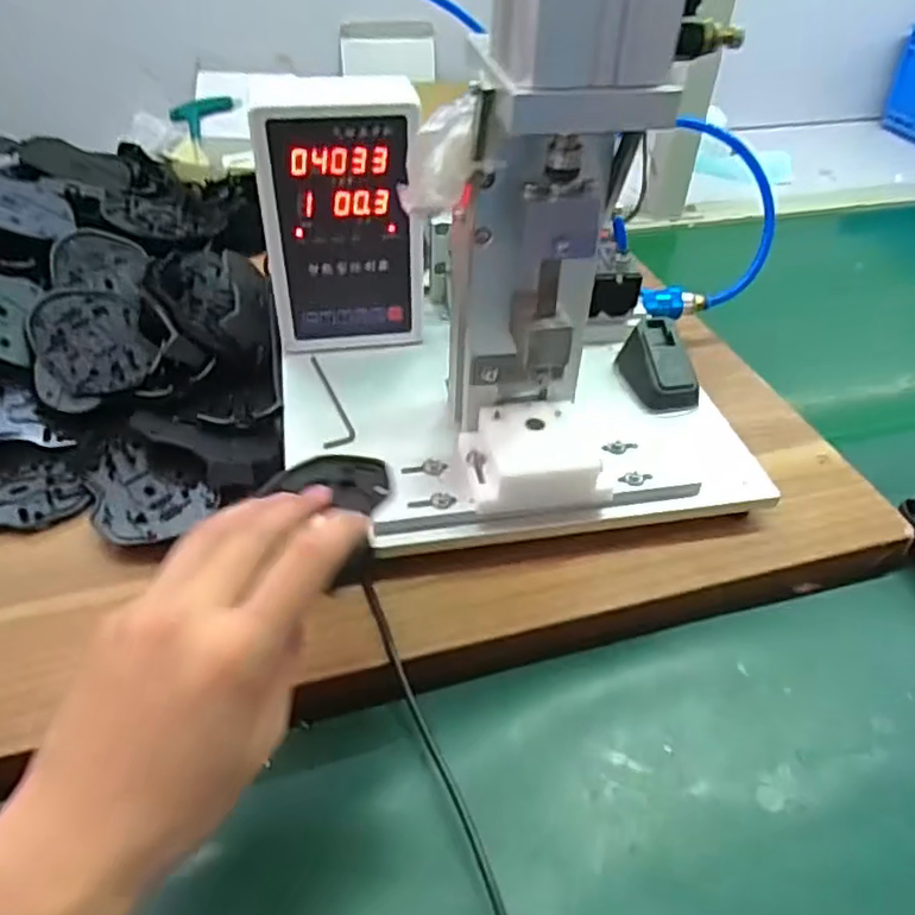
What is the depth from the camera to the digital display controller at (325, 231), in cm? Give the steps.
Edges: (333, 77), (337, 349)
Real size across the line of sight ≈ 19.3 cm
Size in pixels = √((337 − 333)² + (349 − 77)²) = 272 px
Focal length ≈ 740 px
Depth = focal length × real size ÷ size in pixels = 740 × 19.3 ÷ 272 = 52.5 cm
